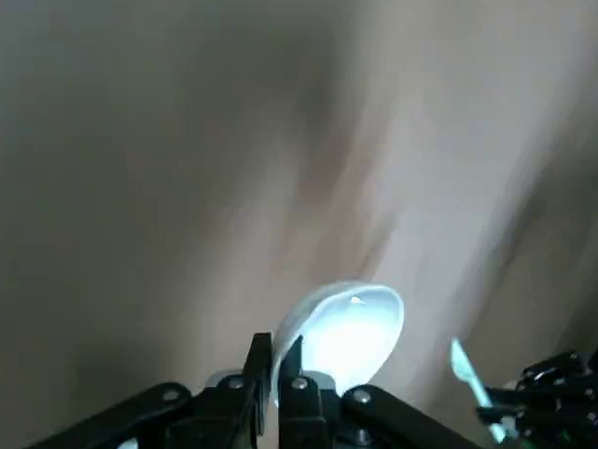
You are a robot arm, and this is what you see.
Prompt: Can you measure the point at (14, 180) to the point at (592, 304)?
A. 116 centimetres
B. 81 centimetres
Response: A

Prompt: Is the point at (212, 382) set back farther from the camera than the point at (77, 37)?
A. No
B. Yes
Response: A

Prompt: how far the point at (212, 382) from the point at (243, 119)
A. 12 centimetres
B. 23 centimetres
Response: B

Prompt: Quick check: how far is the point at (77, 37) from the point at (214, 308)?
A. 23 centimetres
B. 40 centimetres
Response: A

Prompt: Find the distance between the point at (243, 119) and the camera.
A. 30 centimetres
B. 16 centimetres
Response: A

Prompt: is the camera less than 80 centimetres away from the point at (214, 308)
A. No
B. Yes
Response: B

